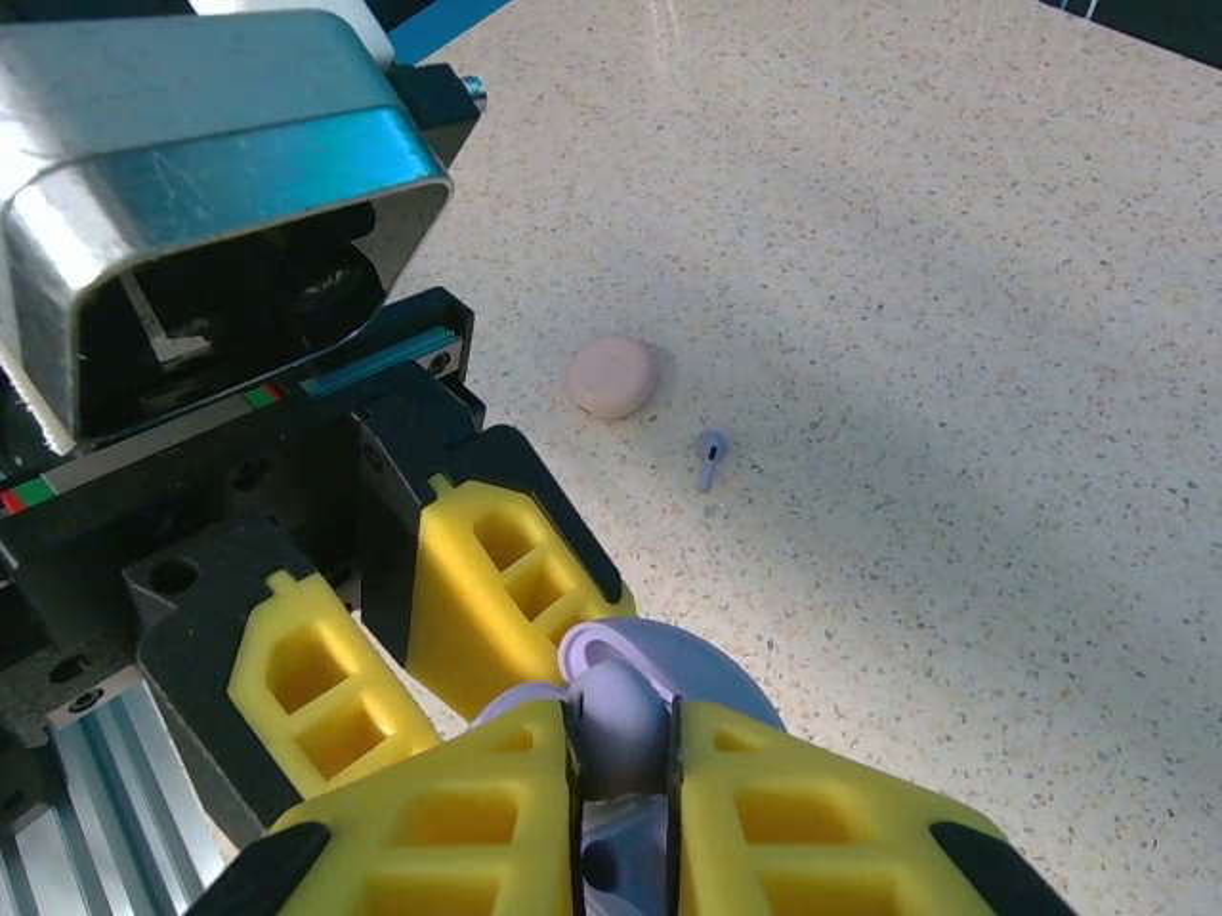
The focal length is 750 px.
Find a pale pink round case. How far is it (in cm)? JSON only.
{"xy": [613, 378], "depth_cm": 40.4}
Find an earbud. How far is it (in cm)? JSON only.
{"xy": [621, 716], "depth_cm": 8.5}
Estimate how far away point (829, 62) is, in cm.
51.7
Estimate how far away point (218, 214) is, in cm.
6.6
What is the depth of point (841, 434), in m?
0.385
